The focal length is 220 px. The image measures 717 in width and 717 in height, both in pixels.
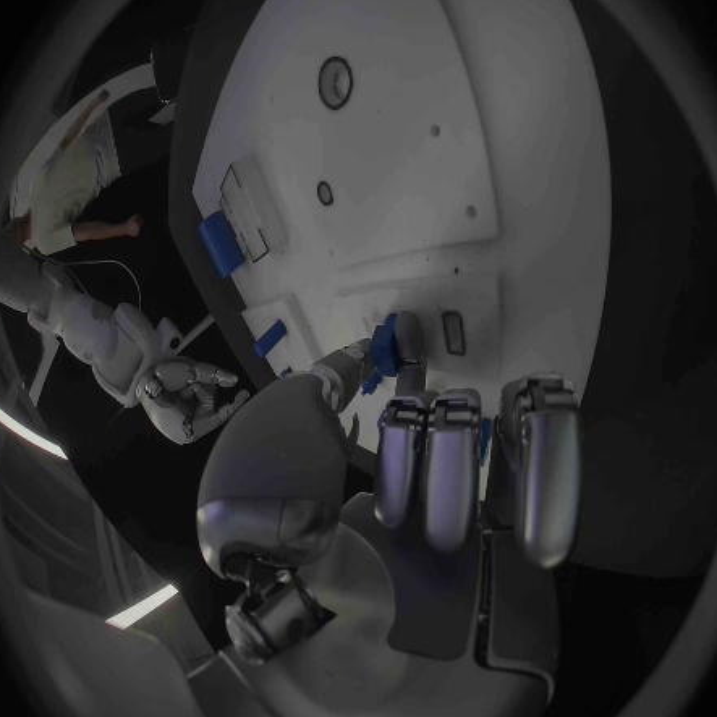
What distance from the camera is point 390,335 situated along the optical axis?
0.124 m

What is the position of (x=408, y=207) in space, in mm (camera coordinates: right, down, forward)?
(23, -57, 93)

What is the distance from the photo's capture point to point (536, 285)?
8.0 centimetres

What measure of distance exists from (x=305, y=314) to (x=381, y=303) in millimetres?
105

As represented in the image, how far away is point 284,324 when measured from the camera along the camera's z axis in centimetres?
23.1

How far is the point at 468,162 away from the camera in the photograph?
6.7 cm

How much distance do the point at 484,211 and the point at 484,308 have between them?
0.038 metres

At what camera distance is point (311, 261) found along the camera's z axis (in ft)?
0.557

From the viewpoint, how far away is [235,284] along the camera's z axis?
28.9cm

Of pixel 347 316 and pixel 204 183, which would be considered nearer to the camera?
pixel 347 316

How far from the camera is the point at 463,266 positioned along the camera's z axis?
100 mm

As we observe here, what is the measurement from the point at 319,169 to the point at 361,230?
0.128 feet

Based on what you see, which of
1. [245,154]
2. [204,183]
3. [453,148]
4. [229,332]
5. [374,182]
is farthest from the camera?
[229,332]

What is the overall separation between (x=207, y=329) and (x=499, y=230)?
4.748 feet

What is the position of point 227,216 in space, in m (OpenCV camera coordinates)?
(-0.135, -0.118, 0.187)

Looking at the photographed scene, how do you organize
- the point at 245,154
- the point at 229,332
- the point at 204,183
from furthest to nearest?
the point at 229,332
the point at 204,183
the point at 245,154

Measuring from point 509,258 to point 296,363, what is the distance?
0.782 ft

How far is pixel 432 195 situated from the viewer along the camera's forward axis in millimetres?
83

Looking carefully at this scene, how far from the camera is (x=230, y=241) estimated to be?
210mm

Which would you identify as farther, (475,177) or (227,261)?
(227,261)

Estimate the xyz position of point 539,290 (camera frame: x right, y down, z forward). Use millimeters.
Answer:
(84, -27, 79)

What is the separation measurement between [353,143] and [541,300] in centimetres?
10.9
